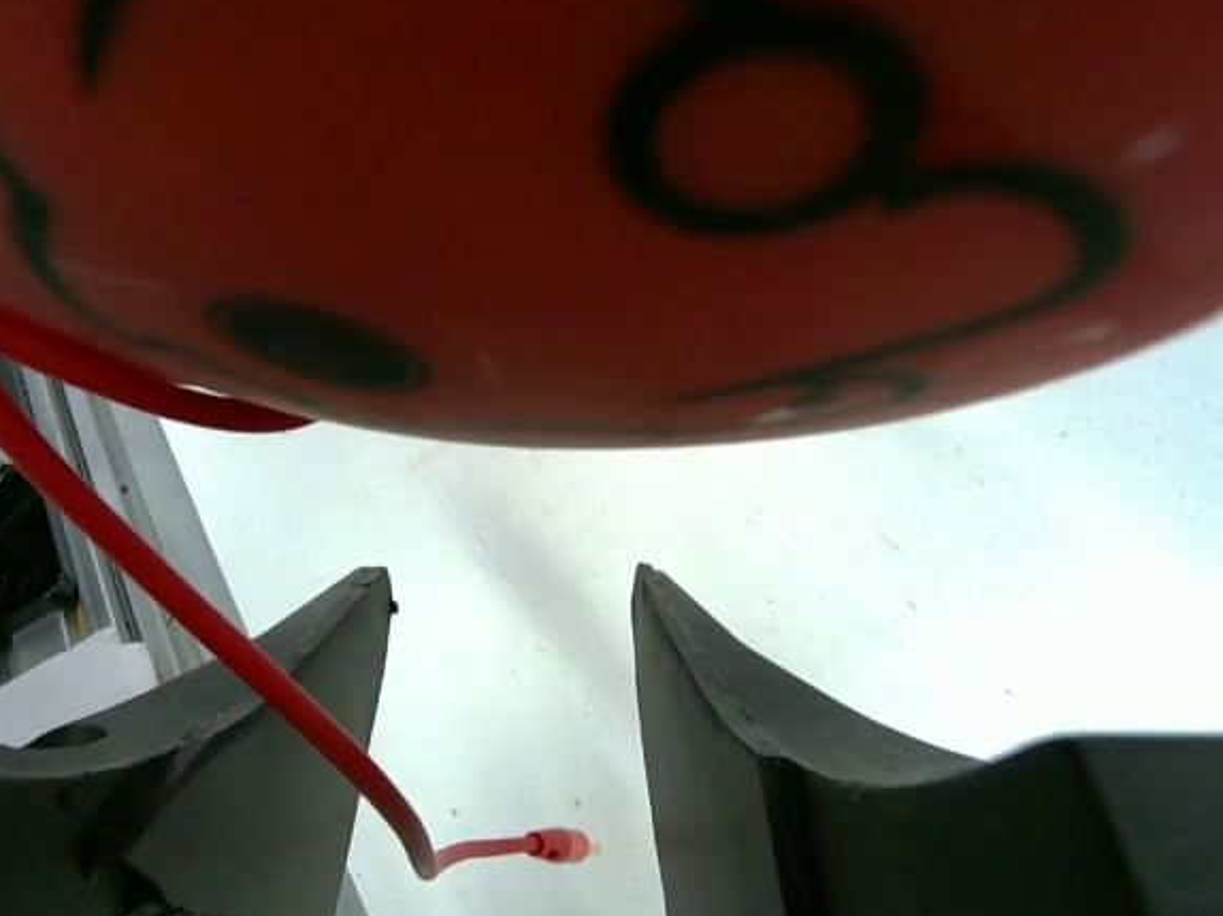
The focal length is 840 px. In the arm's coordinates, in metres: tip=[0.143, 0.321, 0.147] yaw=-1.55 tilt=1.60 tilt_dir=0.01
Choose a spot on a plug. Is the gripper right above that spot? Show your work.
Plug: pixel (559, 846)
Where the gripper would land: (594, 839)
Error right in the picture: about -0.010 m
Error up in the picture: about -0.002 m
Picture right, in the arm's axes = (cos(yaw), sin(yaw)) = (cos(-1.55), sin(-1.55)) = (0.021, -1.000)
Picture up, in the arm's axes = (-sin(yaw), cos(yaw)) = (1.000, 0.021)
Move = error right * picture right + error up * picture up = -0.010 * (0.021, -1.000) + (-0.002) * (1.000, 0.021) = (-0.002, 0.010) m
New position = tip + move = (0.143, 0.321) + (-0.002, 0.010) = (0.141, 0.331) m
Distance to move = sqrt((-0.002)^2 + 0.010^2) = 0.010 m
Lined up (within 0.02 m)? 0.010 < 0.02, so yes
